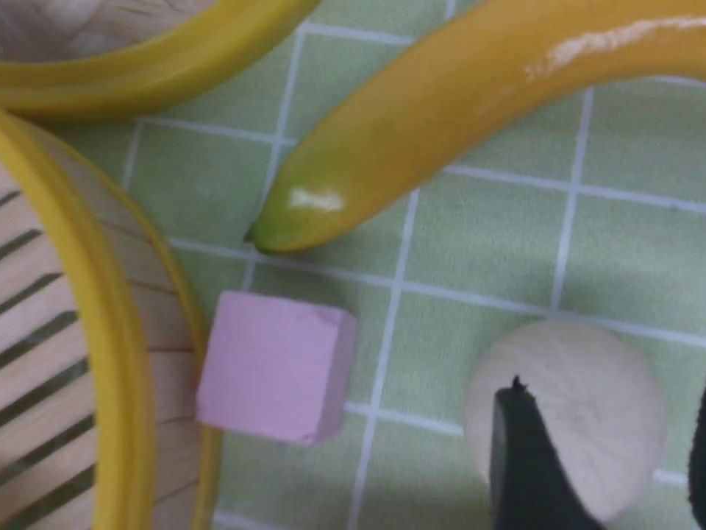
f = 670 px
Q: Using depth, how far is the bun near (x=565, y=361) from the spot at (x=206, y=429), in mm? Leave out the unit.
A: 100
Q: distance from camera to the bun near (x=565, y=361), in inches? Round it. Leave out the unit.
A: 7
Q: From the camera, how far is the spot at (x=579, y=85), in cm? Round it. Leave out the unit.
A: 19
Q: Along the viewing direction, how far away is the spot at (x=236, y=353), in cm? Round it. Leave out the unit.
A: 17
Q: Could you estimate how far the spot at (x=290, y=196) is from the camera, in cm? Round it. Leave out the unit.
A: 19
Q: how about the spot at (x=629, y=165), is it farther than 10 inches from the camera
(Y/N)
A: N
